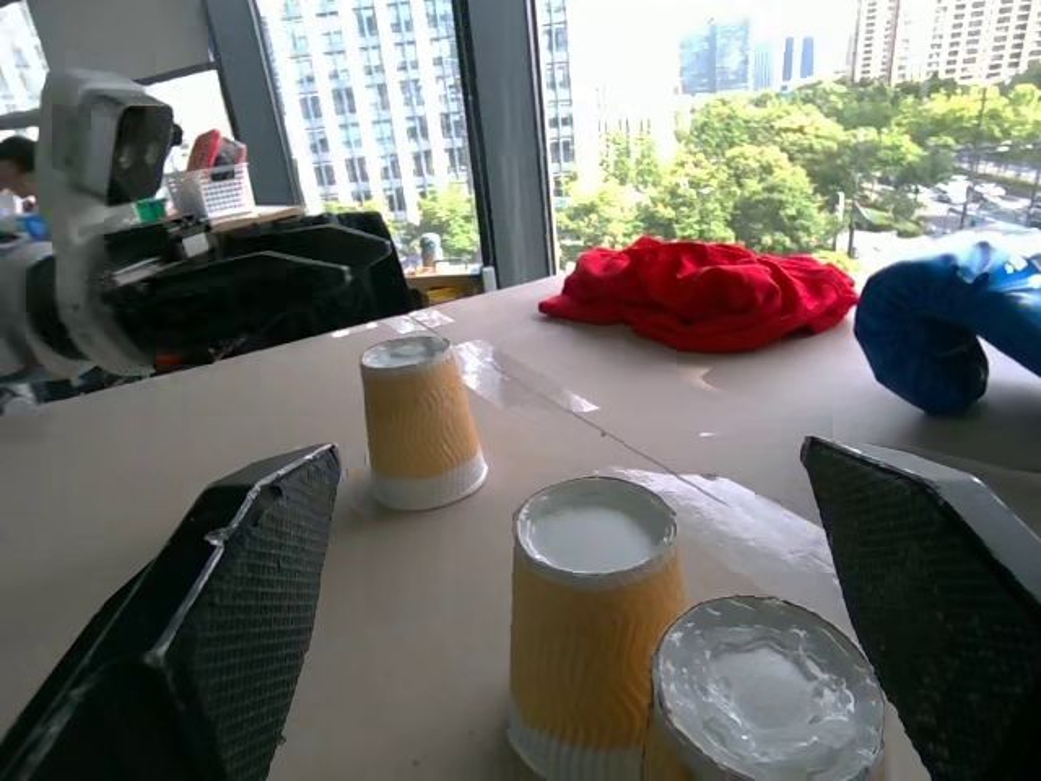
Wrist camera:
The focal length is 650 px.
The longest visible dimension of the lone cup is 10.2 cm.
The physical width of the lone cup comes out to 6.0 cm.
